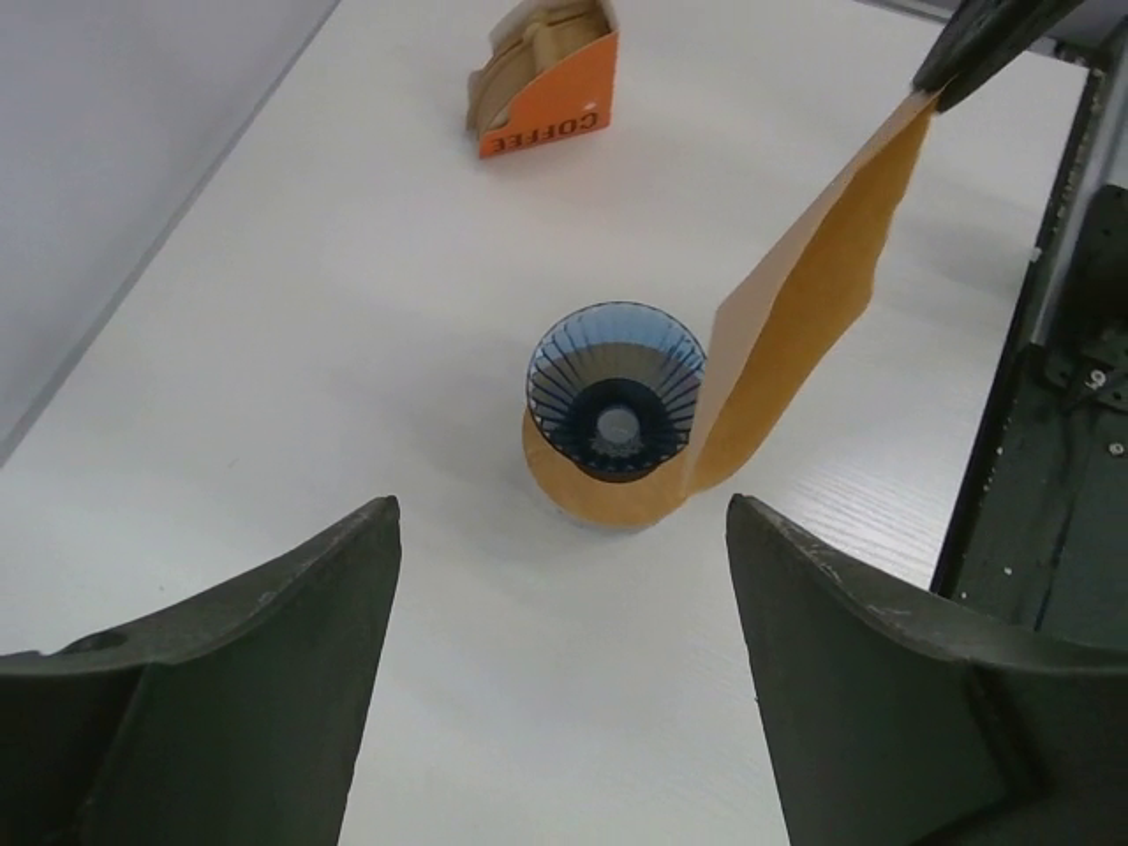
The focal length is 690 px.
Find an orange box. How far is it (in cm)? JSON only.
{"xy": [547, 87], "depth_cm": 53.9}
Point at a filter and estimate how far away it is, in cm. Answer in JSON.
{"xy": [617, 369], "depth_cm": 40.5}
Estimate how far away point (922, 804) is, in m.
0.071
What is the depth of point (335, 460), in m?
0.545
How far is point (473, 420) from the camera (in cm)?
54.9
